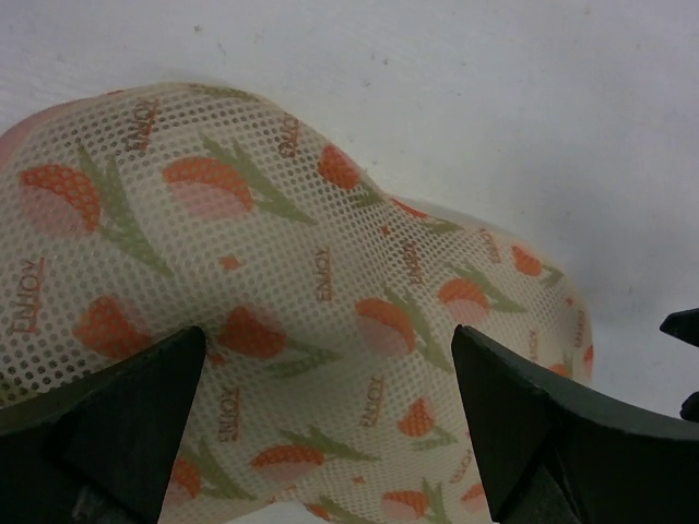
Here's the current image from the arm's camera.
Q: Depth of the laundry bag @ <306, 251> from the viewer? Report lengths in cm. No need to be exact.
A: Close to 16 centimetres.
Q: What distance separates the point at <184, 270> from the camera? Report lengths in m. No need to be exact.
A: That's 0.14 metres.
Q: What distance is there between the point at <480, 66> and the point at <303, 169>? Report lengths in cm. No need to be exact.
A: It comes to 16 centimetres.
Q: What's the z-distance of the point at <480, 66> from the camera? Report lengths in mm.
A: Roughly 255 millimetres from the viewpoint.
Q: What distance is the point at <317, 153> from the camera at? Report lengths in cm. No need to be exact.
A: About 16 centimetres.
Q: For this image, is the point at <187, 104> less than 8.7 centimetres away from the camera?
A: No
